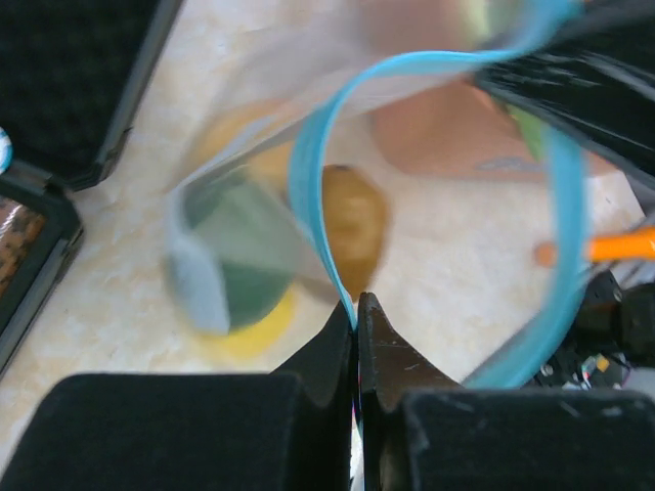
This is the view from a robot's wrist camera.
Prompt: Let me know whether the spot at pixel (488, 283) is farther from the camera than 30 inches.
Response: no

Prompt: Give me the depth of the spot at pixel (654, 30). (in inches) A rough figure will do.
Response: approx. 5 inches

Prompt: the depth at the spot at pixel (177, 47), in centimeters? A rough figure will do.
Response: approx. 41 centimeters

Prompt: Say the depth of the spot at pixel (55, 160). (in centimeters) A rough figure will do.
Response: approx. 31 centimeters

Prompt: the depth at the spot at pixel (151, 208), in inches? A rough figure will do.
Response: approx. 15 inches

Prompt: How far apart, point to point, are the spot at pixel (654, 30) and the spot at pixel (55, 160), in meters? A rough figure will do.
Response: approx. 0.34 meters

